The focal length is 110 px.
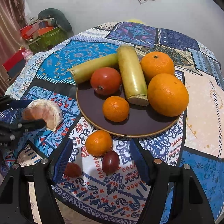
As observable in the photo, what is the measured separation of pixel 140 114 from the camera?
0.528ft

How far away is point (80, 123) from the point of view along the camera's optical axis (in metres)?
0.162

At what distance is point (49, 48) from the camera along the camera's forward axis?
2.793 ft

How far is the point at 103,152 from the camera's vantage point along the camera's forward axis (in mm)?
118

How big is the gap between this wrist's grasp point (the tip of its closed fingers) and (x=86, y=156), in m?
0.030

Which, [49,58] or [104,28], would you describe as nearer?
[49,58]

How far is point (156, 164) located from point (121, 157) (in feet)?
0.214

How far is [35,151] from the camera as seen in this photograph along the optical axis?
0.425ft

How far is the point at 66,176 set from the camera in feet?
0.349

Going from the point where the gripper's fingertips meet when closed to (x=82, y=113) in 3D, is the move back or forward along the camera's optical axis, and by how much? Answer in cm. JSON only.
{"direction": "forward", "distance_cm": 2.9}

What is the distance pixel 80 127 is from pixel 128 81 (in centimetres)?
10.2

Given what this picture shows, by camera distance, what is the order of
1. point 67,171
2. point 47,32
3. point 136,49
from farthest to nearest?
1. point 47,32
2. point 136,49
3. point 67,171

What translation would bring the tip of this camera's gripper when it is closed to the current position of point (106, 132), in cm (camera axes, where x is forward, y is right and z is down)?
(0.0, 0.6, -1.4)

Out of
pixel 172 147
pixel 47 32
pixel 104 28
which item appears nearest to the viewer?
pixel 172 147

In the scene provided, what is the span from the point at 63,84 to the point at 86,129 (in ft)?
0.419

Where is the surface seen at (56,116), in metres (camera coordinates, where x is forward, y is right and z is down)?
(0.159, -0.091, 0.008)

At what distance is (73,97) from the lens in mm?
194

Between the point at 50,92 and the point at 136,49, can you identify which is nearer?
the point at 50,92

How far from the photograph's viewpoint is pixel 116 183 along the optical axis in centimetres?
10.8

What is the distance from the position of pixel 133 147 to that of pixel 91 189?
0.246 ft

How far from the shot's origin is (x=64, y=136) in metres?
0.150

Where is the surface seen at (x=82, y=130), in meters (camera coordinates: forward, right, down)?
(0.155, -0.044, 0.028)

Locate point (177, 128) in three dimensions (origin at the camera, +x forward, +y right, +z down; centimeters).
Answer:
(14.7, 10.7, 2.6)

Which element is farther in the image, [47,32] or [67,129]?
[47,32]

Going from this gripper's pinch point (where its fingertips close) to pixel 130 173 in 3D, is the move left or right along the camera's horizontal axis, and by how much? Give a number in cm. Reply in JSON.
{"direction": "right", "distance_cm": 3.8}

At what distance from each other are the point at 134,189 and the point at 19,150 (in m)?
0.201

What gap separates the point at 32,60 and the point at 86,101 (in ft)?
1.001
